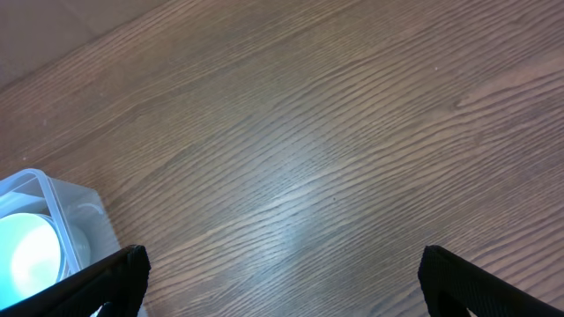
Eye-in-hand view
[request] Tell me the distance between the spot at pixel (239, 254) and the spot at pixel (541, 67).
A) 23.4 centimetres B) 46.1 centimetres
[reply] B)
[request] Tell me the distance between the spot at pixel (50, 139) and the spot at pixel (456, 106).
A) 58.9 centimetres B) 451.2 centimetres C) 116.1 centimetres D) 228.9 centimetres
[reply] A)
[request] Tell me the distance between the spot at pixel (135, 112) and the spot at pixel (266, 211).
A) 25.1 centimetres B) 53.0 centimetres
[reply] A)
